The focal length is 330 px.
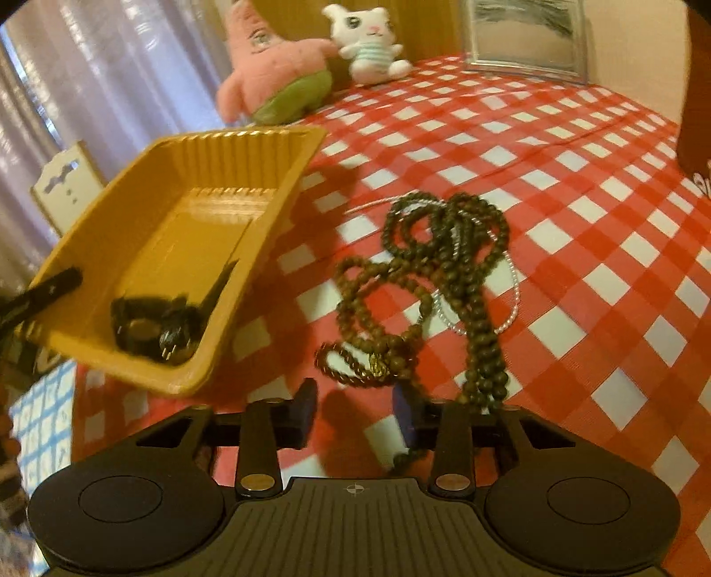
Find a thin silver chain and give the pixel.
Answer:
[516,306]

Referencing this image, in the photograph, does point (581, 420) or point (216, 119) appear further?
point (216, 119)

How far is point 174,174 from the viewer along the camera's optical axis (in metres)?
0.320

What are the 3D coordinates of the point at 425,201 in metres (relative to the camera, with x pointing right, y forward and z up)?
(0.053, 0.244, 0.081)

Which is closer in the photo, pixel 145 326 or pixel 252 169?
pixel 145 326

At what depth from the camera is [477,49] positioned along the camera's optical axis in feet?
1.360

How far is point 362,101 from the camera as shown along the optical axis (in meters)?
0.456

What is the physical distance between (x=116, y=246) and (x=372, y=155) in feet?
0.926

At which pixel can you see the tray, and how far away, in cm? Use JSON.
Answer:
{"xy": [178, 249], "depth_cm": 28.5}

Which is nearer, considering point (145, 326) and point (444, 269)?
point (444, 269)

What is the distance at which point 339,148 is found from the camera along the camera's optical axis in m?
0.365

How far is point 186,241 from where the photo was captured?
291 millimetres

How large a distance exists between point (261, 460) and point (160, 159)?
1.205 feet

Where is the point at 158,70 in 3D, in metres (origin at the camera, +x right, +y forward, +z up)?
(-0.783, 0.895, 0.944)

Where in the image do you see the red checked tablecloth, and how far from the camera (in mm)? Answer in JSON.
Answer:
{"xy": [578, 178], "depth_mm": 232}

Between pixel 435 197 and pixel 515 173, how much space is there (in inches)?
3.32

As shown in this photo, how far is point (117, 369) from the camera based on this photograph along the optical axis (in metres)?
0.136

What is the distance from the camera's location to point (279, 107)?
1.441 feet

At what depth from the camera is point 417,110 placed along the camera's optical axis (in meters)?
0.378

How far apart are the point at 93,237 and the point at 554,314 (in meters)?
0.370
